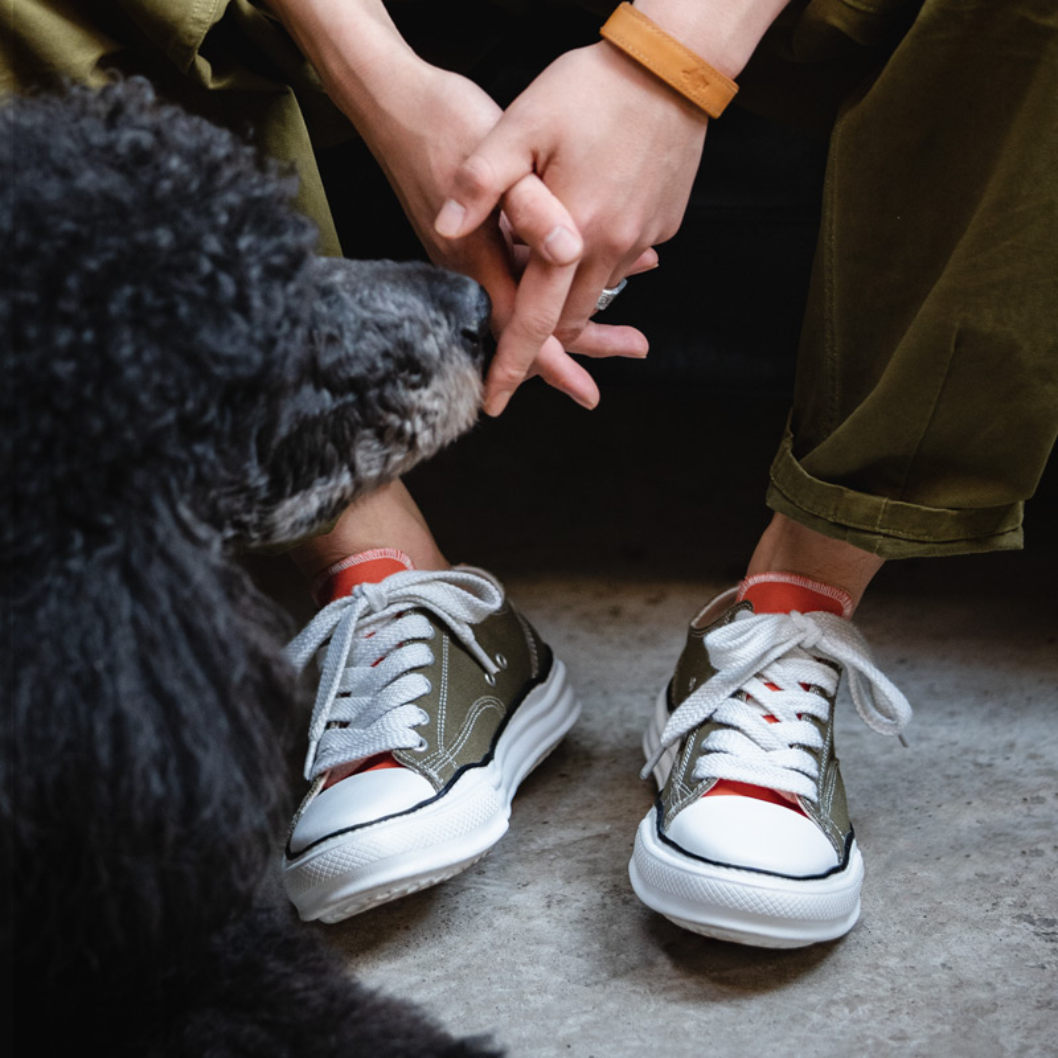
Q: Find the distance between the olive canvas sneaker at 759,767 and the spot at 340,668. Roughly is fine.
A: 9 inches.
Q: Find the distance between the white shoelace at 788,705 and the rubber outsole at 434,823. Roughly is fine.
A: 8 inches.
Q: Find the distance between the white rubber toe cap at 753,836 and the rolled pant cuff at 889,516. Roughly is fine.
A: 7 inches.
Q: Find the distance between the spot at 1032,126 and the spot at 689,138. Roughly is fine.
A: 6 inches.
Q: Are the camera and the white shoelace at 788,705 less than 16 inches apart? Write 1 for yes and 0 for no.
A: 0
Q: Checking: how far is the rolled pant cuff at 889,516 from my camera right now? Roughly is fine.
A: 34 inches.
